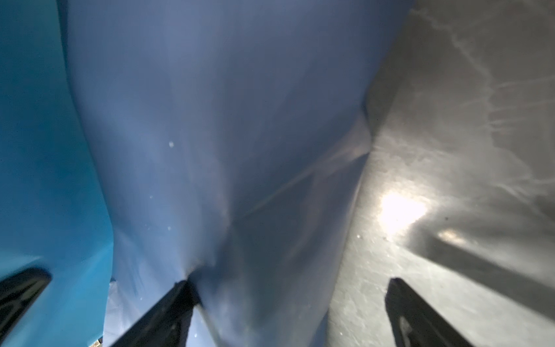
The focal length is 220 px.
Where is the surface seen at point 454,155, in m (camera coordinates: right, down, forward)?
(0.067, -0.006, 0.079)

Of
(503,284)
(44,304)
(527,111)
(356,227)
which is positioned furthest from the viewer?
(44,304)

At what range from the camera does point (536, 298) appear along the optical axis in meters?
0.077

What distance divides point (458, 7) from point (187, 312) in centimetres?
13.7

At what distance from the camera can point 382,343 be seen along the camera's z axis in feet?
0.444

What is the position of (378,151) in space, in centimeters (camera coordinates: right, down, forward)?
(4.7, -1.0, 9.8)

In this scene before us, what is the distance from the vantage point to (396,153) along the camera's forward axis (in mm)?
93

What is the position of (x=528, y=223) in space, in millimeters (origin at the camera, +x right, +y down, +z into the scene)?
(87, 16, 71)

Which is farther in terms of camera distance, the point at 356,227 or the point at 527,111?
the point at 356,227

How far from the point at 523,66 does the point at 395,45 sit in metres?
0.038

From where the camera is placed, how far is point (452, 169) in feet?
0.266

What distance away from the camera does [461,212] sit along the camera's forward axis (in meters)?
0.084

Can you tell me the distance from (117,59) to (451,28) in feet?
0.353

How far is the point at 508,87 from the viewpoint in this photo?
0.064 m

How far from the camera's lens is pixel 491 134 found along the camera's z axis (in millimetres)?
70

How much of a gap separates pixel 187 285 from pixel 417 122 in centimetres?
11.0

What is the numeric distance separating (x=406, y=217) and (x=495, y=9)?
7.7 centimetres

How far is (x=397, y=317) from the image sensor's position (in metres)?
0.089

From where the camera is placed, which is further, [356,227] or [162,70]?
[356,227]

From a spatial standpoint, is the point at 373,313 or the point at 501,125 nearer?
the point at 501,125

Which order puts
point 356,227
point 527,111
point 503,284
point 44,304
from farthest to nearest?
point 44,304, point 356,227, point 503,284, point 527,111
